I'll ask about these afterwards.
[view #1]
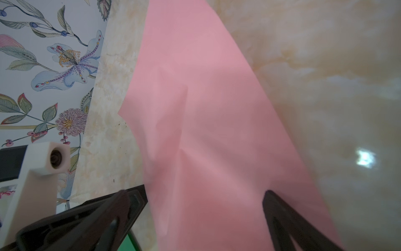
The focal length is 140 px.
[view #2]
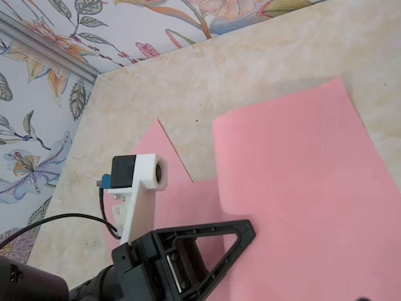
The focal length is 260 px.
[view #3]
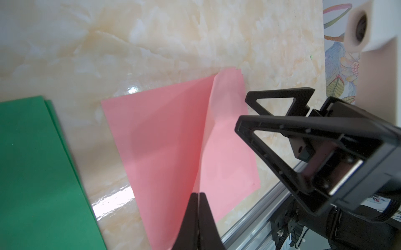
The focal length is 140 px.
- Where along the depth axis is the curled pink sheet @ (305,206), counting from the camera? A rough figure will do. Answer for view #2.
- 22 cm
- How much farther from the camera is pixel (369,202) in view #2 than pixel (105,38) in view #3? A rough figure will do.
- 7 cm
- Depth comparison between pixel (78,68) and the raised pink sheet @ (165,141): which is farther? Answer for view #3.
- The raised pink sheet @ (165,141)
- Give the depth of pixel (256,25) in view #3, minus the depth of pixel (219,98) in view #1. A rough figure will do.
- 11 cm
